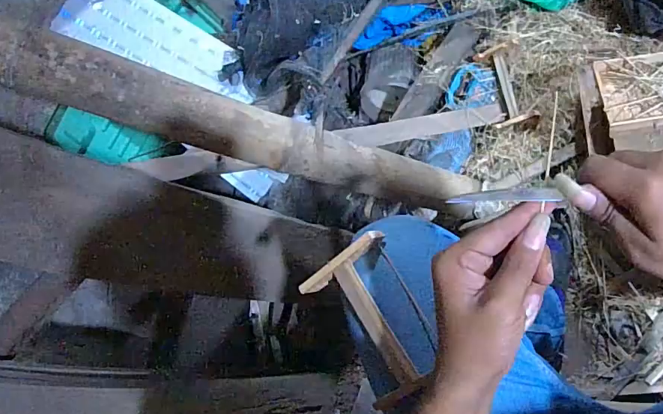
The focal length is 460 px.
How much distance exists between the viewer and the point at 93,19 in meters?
0.875

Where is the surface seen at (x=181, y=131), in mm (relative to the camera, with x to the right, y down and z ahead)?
(-204, -94, 587)

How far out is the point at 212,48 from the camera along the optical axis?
3.243ft

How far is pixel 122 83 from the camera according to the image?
20.76 inches

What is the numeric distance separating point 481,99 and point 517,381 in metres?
0.621

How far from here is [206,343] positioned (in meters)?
0.888

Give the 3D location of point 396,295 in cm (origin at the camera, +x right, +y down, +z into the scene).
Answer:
(5.7, 8.1, 41.6)

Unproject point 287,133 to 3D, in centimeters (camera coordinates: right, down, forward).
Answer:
(-6.6, -10.3, 66.0)

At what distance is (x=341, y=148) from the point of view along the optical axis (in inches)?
27.82

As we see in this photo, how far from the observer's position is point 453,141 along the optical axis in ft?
2.997

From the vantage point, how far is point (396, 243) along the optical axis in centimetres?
44.5

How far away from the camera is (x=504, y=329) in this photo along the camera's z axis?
0.861ft

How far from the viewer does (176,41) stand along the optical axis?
3.170ft
